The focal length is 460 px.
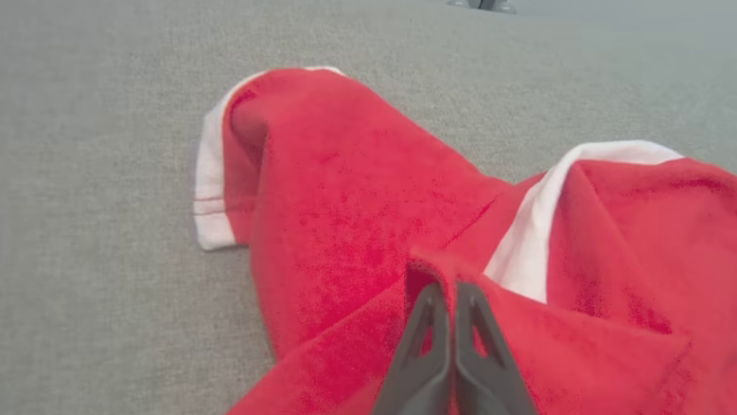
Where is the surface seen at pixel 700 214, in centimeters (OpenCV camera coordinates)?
(12.5, 0.1, 15.7)

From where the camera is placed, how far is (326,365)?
0.131 metres

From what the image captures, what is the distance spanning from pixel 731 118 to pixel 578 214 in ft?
0.877

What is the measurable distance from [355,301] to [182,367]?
5.4cm

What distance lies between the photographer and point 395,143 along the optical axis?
179mm

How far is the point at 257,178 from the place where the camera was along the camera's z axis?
0.172 m

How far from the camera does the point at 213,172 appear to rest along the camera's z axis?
177 millimetres

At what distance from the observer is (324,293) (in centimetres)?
14.9

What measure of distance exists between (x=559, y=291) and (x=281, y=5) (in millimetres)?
244

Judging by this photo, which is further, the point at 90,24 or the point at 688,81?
the point at 688,81

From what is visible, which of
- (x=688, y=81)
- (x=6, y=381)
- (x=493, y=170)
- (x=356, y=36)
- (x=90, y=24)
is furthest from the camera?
(x=688, y=81)

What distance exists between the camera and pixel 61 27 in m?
0.249

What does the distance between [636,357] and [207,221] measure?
0.144 meters

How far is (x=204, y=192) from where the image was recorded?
176 mm

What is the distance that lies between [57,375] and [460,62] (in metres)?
0.245

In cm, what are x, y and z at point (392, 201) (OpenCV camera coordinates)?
(0.9, -0.2, 16.8)

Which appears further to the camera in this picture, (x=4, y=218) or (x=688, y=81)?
(x=688, y=81)

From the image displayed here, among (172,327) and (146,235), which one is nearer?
(172,327)

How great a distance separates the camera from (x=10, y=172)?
0.606 feet

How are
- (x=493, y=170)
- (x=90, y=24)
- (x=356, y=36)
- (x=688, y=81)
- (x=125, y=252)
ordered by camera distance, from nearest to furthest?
1. (x=125, y=252)
2. (x=493, y=170)
3. (x=90, y=24)
4. (x=356, y=36)
5. (x=688, y=81)

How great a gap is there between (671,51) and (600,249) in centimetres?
34.9

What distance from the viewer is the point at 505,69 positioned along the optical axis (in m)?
0.293

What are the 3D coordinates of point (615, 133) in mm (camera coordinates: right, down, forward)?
(147, -46, 264)
